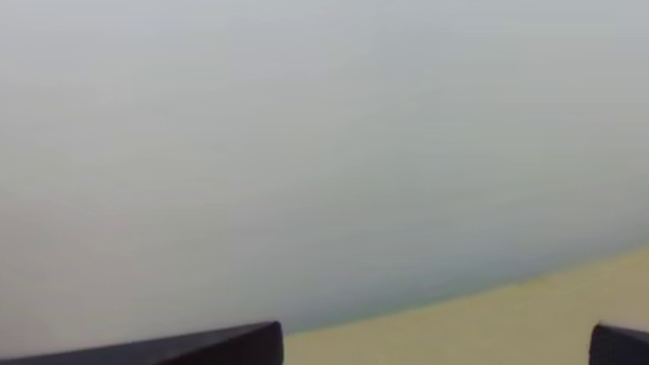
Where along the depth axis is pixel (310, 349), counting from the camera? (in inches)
18.5 inches

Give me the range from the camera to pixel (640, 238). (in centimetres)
68.6 centimetres

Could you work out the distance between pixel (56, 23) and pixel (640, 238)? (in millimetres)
846 millimetres

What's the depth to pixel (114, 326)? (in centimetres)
55.6 centimetres

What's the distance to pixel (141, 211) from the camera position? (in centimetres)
55.5 centimetres

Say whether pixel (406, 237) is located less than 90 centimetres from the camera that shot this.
yep

